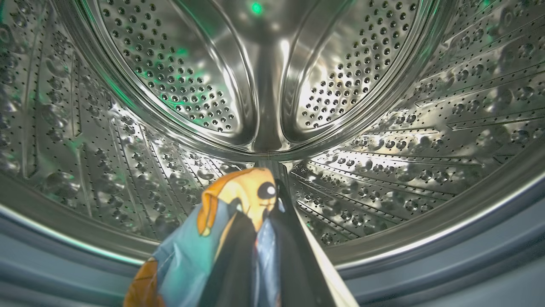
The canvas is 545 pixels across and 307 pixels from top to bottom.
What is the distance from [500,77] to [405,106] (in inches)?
3.91

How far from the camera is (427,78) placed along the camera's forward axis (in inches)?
10.66

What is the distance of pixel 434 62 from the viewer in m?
0.266

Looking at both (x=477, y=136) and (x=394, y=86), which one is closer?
(x=477, y=136)

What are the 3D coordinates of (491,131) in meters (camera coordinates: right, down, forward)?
(0.217, -0.015, 0.197)

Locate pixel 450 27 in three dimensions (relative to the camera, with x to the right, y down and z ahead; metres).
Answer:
(0.221, -0.148, 0.248)

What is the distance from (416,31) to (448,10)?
0.126 feet

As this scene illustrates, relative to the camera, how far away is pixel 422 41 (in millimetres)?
273

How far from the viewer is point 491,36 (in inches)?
8.27

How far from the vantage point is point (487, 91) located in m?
0.207

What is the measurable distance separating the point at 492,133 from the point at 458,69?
0.287ft

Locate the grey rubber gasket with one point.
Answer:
(468, 264)

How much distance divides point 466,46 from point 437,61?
0.111ft

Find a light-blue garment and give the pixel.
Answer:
(187, 250)

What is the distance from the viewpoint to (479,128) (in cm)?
20.8

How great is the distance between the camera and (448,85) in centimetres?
24.6

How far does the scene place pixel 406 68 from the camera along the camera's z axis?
11.35 inches
